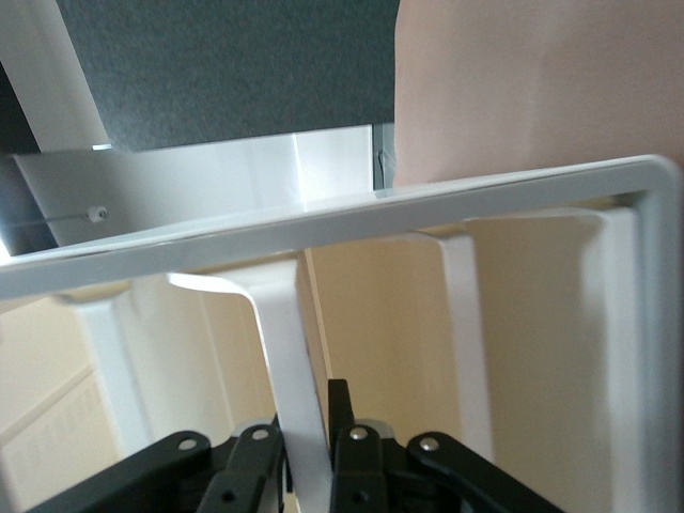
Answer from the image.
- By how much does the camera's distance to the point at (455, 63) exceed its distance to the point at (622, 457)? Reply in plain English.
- About 7.0 in further away.
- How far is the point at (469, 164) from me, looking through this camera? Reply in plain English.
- It's about 14.1 in away.
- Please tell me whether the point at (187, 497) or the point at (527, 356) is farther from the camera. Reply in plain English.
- That would be the point at (527, 356).
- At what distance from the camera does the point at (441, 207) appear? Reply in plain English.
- 5.7 in.
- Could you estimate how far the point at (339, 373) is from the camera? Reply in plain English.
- Estimated at 10.9 in.
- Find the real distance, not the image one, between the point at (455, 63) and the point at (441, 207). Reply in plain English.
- It comes to 10.7 in.
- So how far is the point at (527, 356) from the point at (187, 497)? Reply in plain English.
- It comes to 8.5 in.
